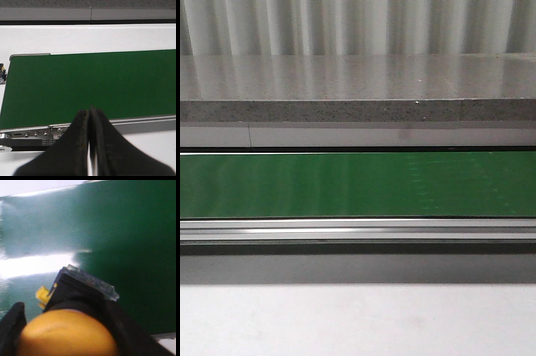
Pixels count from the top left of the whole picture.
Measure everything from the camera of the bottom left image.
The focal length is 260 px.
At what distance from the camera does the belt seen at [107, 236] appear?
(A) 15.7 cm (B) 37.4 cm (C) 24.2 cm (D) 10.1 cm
C
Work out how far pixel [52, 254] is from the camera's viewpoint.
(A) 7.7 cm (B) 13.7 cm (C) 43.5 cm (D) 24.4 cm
D
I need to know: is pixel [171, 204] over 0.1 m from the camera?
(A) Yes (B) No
A
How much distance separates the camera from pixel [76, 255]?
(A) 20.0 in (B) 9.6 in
B
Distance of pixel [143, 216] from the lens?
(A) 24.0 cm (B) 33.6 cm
A
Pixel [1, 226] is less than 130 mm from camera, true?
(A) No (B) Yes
A
